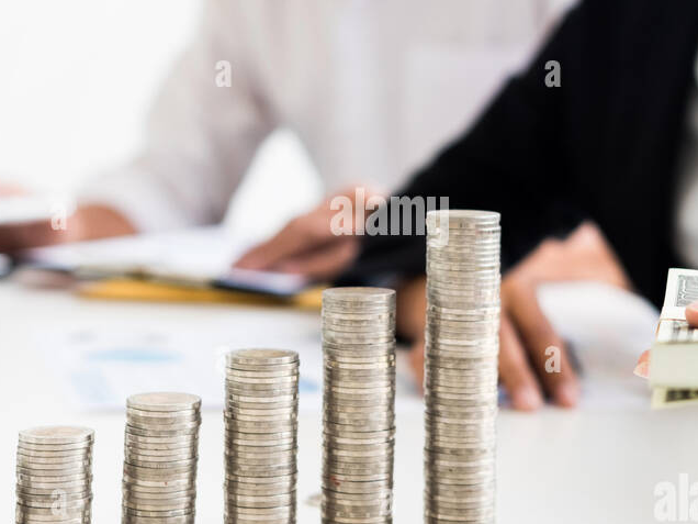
Euclidean distance the yellow folder at <189, 294> to the stack of coins at <461, 381>: 53.1 centimetres
